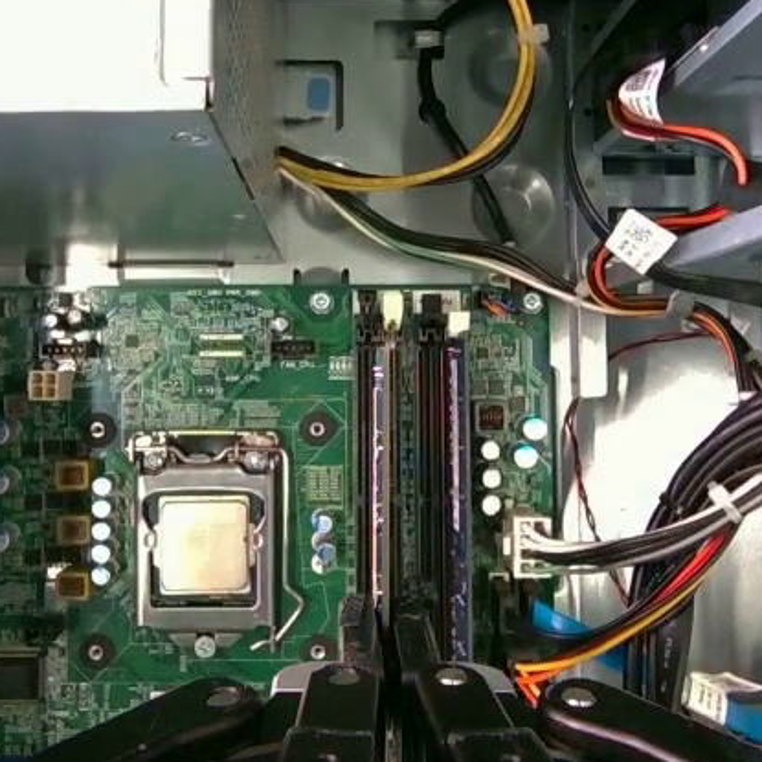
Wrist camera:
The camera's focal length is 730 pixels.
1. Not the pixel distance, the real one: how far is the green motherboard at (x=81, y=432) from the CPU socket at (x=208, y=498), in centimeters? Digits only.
5.0
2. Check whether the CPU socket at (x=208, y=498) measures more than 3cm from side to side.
yes
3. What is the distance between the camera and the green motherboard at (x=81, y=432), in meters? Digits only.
0.249
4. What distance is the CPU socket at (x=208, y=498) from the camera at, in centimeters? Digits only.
24.3
